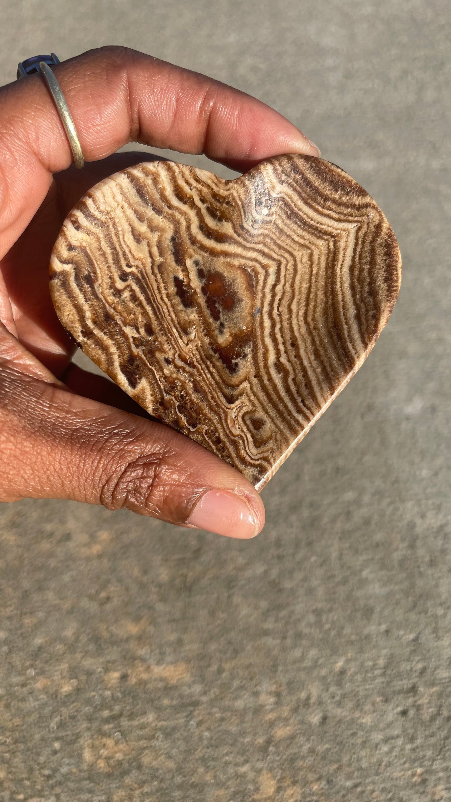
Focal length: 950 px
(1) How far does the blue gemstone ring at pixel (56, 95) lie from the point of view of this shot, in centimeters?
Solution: 20 centimeters from the camera.
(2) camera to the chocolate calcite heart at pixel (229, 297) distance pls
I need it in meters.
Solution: Depth: 0.19 meters.
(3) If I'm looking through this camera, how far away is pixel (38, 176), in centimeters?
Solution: Depth: 20 centimeters.
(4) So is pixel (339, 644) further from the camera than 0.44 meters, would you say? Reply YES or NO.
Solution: NO
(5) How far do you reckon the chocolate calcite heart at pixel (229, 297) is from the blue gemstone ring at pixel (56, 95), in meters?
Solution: They're about 0.06 meters apart.
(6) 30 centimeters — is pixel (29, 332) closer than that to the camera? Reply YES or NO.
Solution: YES
